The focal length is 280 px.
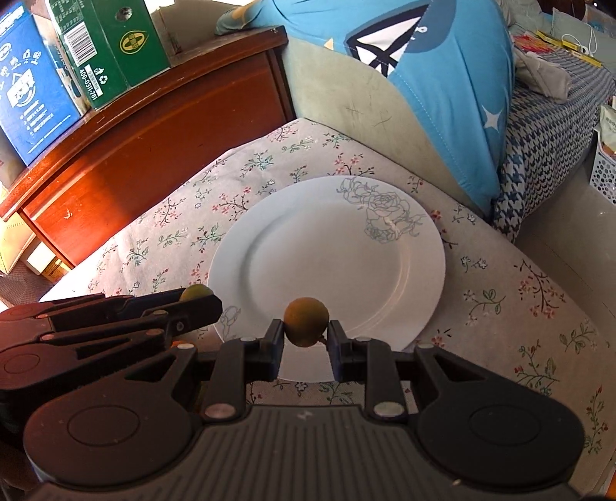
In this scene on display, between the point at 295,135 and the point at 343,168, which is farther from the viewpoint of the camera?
the point at 295,135

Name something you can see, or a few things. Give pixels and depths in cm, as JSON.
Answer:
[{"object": "brown fruit", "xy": [306, 322], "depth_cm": 13.8}, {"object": "plate", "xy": [385, 270], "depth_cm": 22.3}]

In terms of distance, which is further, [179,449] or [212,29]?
[212,29]

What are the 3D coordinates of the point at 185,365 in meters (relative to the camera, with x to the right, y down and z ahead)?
(-0.034, 0.031, 0.075)

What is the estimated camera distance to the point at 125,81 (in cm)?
24.4

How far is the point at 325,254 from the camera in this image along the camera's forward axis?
0.248 m

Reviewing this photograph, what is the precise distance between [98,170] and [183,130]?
5.30 inches

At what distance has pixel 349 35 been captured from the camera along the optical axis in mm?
220

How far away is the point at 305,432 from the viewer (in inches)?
1.99

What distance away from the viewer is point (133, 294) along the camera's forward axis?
284mm

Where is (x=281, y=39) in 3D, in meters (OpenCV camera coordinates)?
(-0.032, -0.309, 0.315)

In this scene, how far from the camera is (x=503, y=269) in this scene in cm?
19.4

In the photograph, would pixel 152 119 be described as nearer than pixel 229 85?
Yes

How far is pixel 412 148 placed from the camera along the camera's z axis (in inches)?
10.24

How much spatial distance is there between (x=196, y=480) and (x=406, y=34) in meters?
0.278

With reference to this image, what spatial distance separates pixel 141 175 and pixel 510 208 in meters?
0.485

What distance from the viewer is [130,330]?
10.9cm

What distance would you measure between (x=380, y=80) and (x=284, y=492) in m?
0.300
